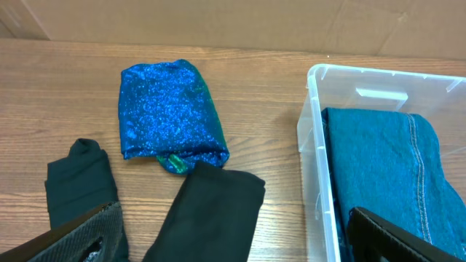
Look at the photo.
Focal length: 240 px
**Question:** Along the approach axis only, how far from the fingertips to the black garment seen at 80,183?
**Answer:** approx. 21.5 cm

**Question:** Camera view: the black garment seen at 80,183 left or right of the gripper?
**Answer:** left

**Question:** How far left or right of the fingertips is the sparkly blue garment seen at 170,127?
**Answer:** left 10.4 cm

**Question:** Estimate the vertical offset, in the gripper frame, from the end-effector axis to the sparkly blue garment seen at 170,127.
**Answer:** down 9.4 cm

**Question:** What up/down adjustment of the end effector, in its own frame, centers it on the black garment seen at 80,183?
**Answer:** down 15.6 cm

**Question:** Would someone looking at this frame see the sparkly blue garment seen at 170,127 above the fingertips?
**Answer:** yes

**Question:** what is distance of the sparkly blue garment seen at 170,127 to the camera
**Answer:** approx. 39.1 cm

